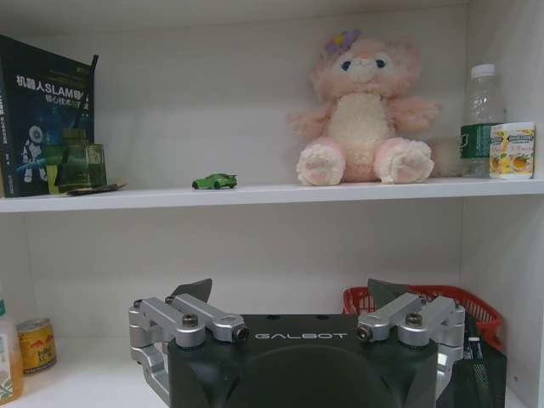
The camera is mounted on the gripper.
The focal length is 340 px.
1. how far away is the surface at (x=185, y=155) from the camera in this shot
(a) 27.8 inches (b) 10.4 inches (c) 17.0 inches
a
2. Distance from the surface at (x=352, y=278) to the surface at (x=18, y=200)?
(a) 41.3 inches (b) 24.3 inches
b
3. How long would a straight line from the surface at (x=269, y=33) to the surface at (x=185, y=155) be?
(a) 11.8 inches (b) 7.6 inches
a
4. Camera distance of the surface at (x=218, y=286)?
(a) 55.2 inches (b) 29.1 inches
b
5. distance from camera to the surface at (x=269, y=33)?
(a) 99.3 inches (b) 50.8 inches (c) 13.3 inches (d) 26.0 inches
d
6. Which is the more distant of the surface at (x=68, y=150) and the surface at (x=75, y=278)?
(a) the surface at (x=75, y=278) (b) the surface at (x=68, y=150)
a
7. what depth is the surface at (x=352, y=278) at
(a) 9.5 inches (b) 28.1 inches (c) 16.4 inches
b
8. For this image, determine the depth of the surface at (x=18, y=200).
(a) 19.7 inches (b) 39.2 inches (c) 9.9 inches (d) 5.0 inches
a
